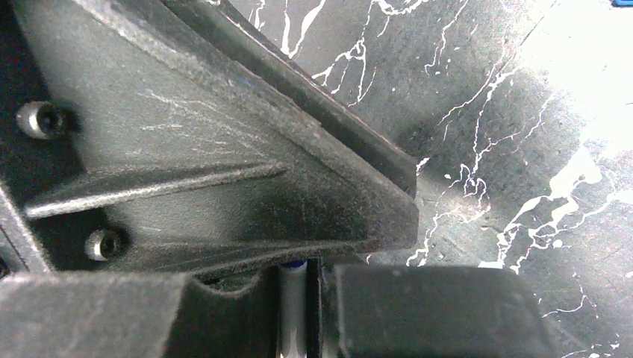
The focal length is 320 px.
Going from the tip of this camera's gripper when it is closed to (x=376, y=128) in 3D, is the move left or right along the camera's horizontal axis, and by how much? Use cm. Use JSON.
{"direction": "right", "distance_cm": 5.0}

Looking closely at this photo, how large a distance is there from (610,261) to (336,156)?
0.650 ft

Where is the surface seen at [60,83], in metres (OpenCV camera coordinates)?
(-0.050, -0.019, 0.063)

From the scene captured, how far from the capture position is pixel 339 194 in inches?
2.81

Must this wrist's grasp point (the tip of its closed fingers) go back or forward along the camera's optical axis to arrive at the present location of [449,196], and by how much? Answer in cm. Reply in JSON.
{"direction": "forward", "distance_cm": 6.5}

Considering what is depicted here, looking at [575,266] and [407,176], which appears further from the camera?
[575,266]

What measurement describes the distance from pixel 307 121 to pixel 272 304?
4.4 cm

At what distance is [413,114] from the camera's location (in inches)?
8.38

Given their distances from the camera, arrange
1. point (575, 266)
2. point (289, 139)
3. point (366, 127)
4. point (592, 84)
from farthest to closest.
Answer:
point (575, 266) → point (592, 84) → point (366, 127) → point (289, 139)

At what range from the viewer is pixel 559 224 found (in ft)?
0.606

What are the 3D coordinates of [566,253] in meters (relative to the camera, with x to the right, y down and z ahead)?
(0.145, 0.042, 0.187)

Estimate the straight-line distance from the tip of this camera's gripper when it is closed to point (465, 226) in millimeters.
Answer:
125

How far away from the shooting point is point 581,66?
162mm

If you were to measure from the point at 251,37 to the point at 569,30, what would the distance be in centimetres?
17.0

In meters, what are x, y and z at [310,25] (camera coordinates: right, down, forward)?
(-0.005, -0.115, 0.236)

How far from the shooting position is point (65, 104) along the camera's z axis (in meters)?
0.065

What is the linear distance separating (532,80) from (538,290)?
0.416ft

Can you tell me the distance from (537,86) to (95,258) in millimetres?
210

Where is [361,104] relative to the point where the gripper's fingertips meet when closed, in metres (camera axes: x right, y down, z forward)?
(0.040, -0.073, 0.081)

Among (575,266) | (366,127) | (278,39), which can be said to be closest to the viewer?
(366,127)

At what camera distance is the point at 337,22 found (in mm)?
225

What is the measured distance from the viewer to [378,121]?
227mm

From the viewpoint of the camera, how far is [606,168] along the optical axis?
167mm

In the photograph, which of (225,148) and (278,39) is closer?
(225,148)

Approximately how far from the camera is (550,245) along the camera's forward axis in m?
0.190

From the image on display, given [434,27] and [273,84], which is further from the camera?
[434,27]

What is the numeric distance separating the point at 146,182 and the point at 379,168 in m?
0.055
